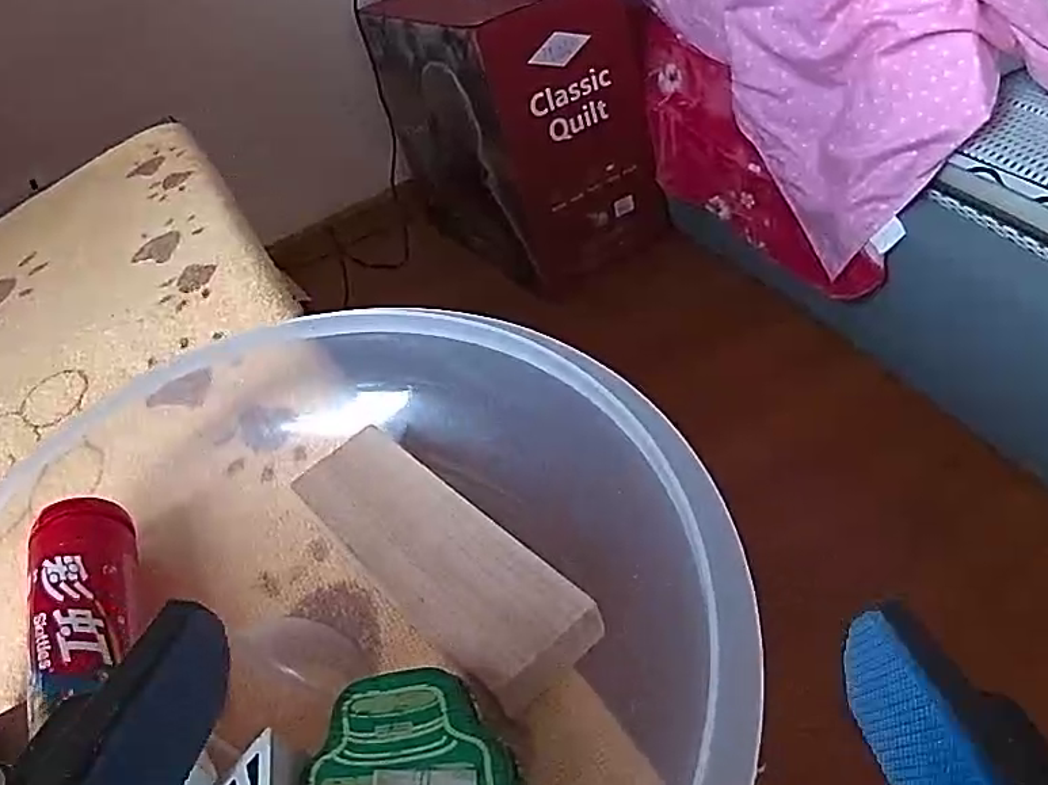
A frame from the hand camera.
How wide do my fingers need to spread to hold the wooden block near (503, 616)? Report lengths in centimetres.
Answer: Approximately 2.9 cm.
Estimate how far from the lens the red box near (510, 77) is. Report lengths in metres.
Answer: Approximately 1.247 m.
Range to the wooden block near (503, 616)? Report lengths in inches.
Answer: Approximately 6.8 in.
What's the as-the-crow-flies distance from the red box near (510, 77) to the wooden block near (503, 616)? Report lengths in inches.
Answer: Approximately 47.0 in.
